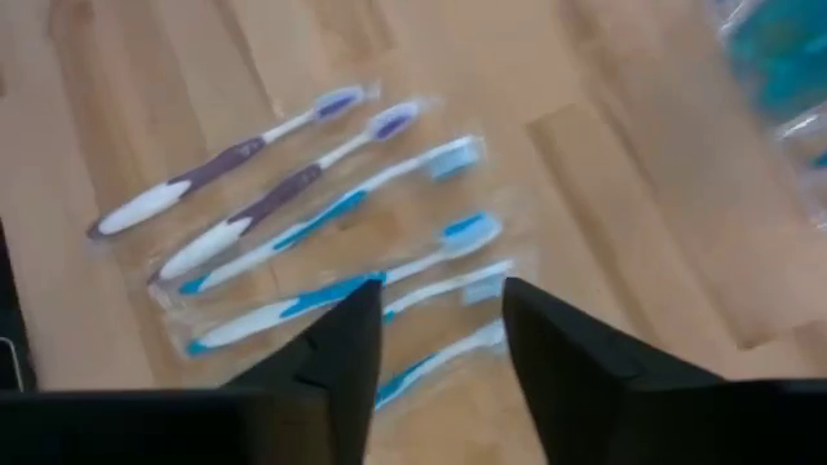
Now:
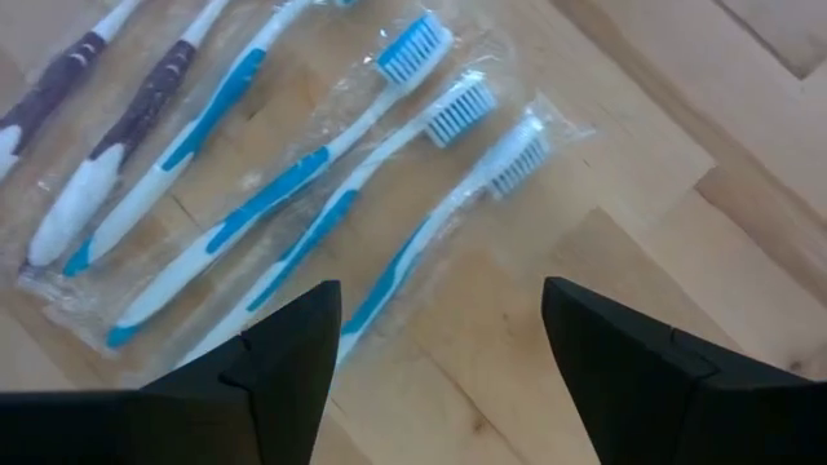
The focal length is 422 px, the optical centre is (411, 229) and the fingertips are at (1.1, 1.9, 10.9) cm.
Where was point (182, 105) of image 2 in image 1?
[301, 207]
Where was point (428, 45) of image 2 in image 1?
[480, 234]
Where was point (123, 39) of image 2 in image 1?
[277, 147]
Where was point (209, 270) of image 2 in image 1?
[276, 329]
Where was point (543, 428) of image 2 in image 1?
out of view
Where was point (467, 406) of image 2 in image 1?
out of view
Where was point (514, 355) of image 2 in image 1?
out of view
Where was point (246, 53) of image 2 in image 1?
[357, 189]
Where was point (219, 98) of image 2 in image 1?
[327, 214]
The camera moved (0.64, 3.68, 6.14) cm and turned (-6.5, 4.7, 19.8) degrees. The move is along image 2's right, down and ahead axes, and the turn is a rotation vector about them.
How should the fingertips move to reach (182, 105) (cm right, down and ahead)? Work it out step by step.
Match in image 1: (301, 207)
Lens distortion: small
Without the rotation = (301, 207) rotated by (6.5, -4.7, -19.8) degrees = (253, 204)
Disparity in y = 204 - 105 = 99 px
Pixels from centre = 204 - 229 = -25 px
Depth = (focal length × move down - pixels from centre × move ahead) / disparity = (422 × 3.68 - (-25) × 6.14) / 99 = (1552.96 - (-153.5)) / 99 = 1706.46 / 99 = 17.2 cm
Right of the camera = (x - centre x) × depth / focal length = (182 - 411) × 17.2 / 422 = -9.3 cm
Down from the camera = (y - centre y) × depth / focal length = (105 - 229) × 17.2 / 422 = -5.1 cm
Offset = (right, down, depth) - fingertips = (-9.3, -5.1, 17.2) - (1.1, 1.9, 10.9) = (-10.4, -7.0, 6.3) cm
Between the fingers? no
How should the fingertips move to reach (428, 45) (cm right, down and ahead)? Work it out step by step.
Match in image 1: (480, 234)
Lens distortion: small
Without the rotation = (480, 234) rotated by (6.5, -4.7, -19.8) degrees = (435, 169)
Disparity in y = 169 - 45 = 124 px
Pixels from centre = 169 - 229 = -60 px
Depth = (focal length × move down - pixels from centre × move ahead) / disparity = (422 × 3.68 - (-60) × 6.14) / 124 = (1552.96 - (-368.4)) / 124 = 1921.36 / 124 = 15.5 cm
Right of the camera = (x - centre x) × depth / focal length = (428 - 411) × 15.5 / 422 = 0.6 cm
Down from the camera = (y - centre y) × depth / focal length = (45 - 229) × 15.5 / 422 = -6.8 cm
Offset = (right, down, depth) - fingertips = (0.6, -6.8, 15.5) - (1.1, 1.9, 10.9) = (-0.5, -8.7, 4.6) cm
Between the fingers? no
